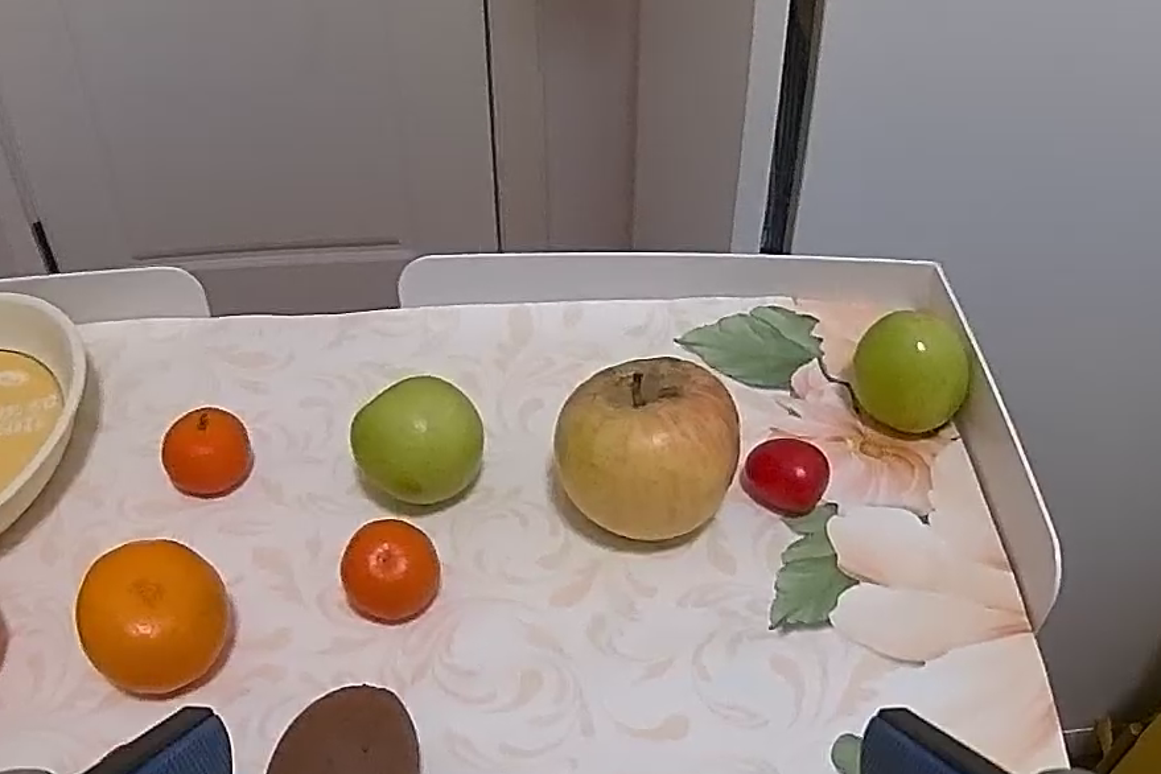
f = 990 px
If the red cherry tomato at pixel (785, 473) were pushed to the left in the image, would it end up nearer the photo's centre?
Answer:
Yes.
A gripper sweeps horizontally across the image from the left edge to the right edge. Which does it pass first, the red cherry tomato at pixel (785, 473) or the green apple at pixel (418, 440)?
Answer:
The green apple.
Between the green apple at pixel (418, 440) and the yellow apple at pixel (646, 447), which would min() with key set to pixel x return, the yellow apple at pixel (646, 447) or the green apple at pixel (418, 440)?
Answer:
The green apple.
